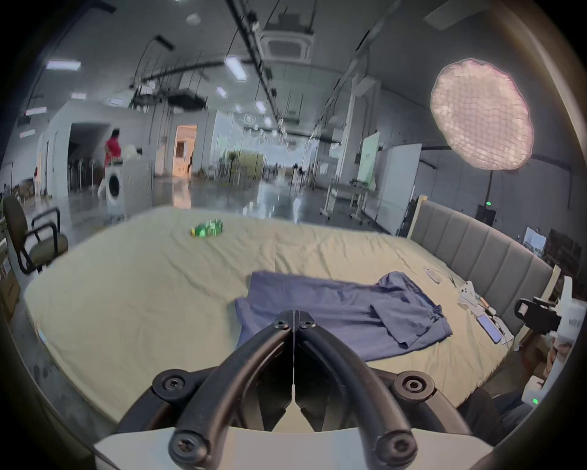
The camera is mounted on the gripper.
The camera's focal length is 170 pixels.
The depth of the spot at pixel (355, 143) is 18.0 feet.
How much farther the spot at pixel (337, 88) is than the spot at pixel (411, 334) from the camera: 15.5 feet.
In this image, the depth of the spot at pixel (297, 218) is roughly 10.2 feet.
From where the picture was taken, the spot at pixel (249, 121) is about 20.5 feet away.
Along the camera's viewing axis, the spot at pixel (177, 124) is 17.4 feet out.
